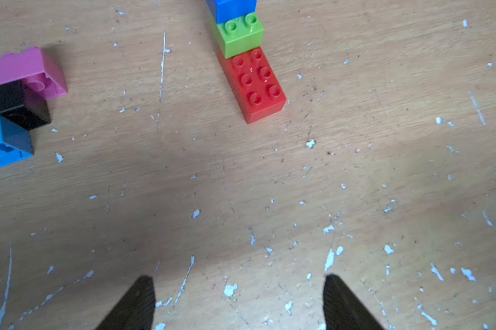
Aligning with the lime green brick at column 238, row 34. Lateral correction? Vertical correction?
=> 5 mm right / 59 mm up
Question for the scene: gripper goes 80 mm ahead in its facing direction — is the pink brick at column 30, row 66 still beyond it? True or false?
=> True
To point the jaws dead-on at the pink brick at column 30, row 66, how much should they move horizontally and vertically in the gripper's own frame?
=> 135 mm left / 44 mm up
How far in front of the end effector tip, along its axis, is the lime green brick at column 238, row 34?
=> 143 mm
